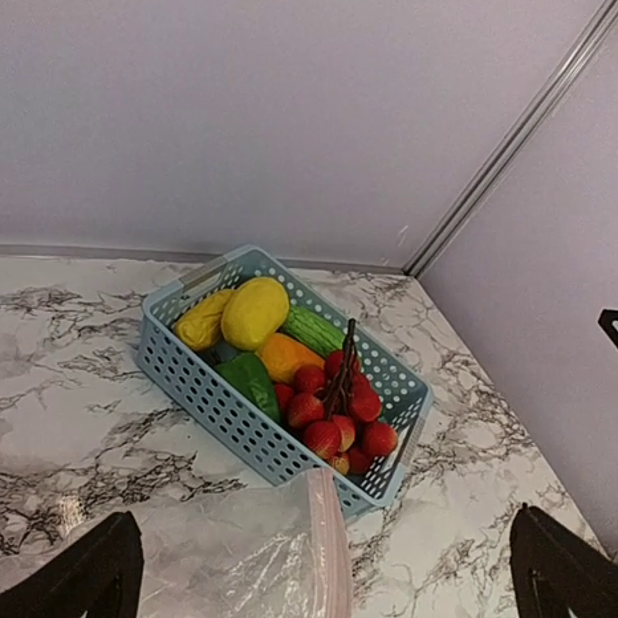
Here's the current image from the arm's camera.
Fingertips: closer than 70 cm to the blue-grey basket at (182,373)?
a. No
b. Yes
Answer: b
Find the left/right offset of the green pepper relative to the tips of the gripper.
a. 7.2 cm right
b. 7.2 cm left
Answer: b
How far ahead of the fingertips, along the gripper's axis, is the green pepper?
a. 29.2 cm
b. 18.7 cm
Answer: a
